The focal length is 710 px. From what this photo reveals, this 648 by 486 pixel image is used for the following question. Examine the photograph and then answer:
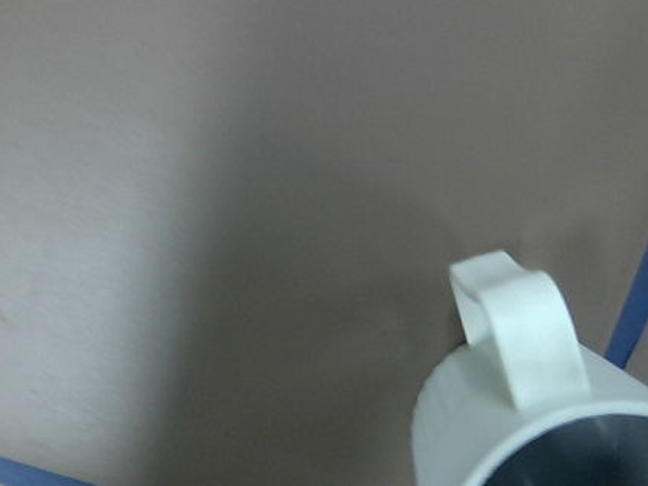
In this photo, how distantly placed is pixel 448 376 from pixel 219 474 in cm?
9.2

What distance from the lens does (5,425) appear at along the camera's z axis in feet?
0.836

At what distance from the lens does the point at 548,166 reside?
9.43 inches

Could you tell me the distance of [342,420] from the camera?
0.251m

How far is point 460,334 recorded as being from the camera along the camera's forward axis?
24.6cm

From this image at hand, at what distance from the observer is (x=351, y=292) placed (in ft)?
0.807

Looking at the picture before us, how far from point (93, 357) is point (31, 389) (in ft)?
0.082

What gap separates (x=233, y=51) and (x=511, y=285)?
12.5cm

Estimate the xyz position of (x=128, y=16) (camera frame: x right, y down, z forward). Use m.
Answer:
(-0.063, -0.073, 0.240)

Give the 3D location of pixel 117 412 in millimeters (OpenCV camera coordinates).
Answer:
(-73, 60, 253)

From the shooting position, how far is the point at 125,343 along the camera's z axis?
251mm

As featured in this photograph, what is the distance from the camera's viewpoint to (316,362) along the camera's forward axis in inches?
9.80

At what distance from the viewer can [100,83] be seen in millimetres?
242

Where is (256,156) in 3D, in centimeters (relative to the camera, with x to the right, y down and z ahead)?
(-2.2, -2.9, 24.3)

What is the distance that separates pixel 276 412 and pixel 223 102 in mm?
108

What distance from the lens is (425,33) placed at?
23.7cm

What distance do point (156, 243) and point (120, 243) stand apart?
0.012 meters

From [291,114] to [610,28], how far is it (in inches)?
4.27
